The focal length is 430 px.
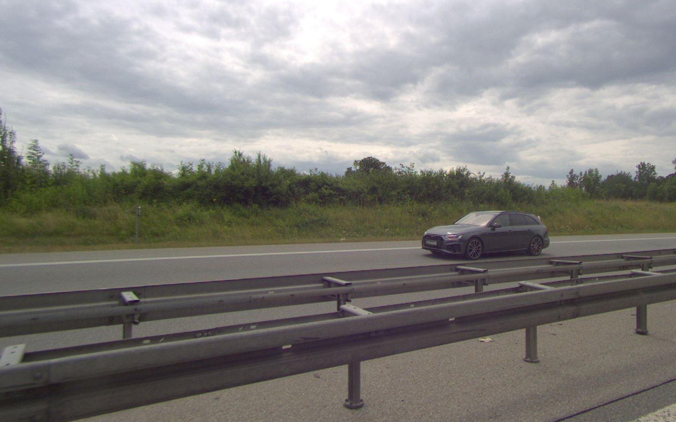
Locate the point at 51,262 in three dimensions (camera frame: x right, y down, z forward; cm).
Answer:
(-662, 114, 1039)

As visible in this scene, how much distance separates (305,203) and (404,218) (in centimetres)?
557

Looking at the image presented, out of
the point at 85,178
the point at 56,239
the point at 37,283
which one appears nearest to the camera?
the point at 37,283

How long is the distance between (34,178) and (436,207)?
20.8 metres

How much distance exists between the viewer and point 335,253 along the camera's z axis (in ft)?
41.2

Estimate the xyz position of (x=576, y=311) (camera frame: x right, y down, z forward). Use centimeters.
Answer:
(229, 92, 403)

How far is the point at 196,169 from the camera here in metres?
22.2

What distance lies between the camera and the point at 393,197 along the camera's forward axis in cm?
2658

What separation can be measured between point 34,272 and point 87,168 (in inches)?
468

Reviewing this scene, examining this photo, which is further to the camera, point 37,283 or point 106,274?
point 106,274

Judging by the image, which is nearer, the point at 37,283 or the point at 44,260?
the point at 37,283

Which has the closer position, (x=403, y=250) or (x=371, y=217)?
(x=403, y=250)

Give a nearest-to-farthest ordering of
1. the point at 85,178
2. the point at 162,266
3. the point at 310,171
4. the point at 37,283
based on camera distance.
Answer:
the point at 37,283 < the point at 162,266 < the point at 85,178 < the point at 310,171

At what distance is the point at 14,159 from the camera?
1894cm

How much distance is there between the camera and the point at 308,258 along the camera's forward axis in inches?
456

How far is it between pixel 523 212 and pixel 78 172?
2640 cm

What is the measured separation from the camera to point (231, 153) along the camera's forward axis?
22.7m

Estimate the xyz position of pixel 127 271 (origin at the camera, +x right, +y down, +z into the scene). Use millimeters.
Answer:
(-4433, 1221, 9395)

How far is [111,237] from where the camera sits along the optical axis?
16781mm

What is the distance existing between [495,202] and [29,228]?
85.0ft

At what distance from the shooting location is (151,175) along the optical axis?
20335mm

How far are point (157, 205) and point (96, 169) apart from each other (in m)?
3.71

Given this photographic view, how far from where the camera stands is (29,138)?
816 inches
